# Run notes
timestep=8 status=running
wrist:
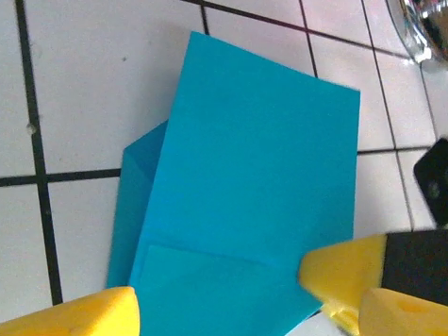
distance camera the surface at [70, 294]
Approx. 0.154 m

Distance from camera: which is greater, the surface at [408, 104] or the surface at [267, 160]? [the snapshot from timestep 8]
The surface at [408, 104]

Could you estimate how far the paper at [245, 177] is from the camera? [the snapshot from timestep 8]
Approx. 0.170 m

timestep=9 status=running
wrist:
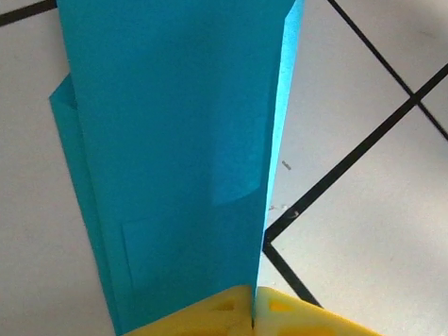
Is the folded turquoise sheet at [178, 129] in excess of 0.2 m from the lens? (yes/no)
No

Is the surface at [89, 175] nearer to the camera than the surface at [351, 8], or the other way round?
The surface at [89, 175]

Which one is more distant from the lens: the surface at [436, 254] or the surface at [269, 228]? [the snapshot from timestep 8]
The surface at [269, 228]

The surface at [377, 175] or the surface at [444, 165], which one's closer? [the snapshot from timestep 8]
The surface at [444, 165]

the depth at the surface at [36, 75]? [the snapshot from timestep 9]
Approx. 0.111 m

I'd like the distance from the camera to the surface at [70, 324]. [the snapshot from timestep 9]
Approx. 0.092 m

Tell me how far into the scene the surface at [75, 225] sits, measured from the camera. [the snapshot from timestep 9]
Approx. 0.100 m

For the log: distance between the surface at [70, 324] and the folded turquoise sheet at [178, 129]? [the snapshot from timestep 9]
Approx. 0.059 m

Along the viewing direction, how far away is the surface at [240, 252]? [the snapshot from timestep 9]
Approx. 0.107 m

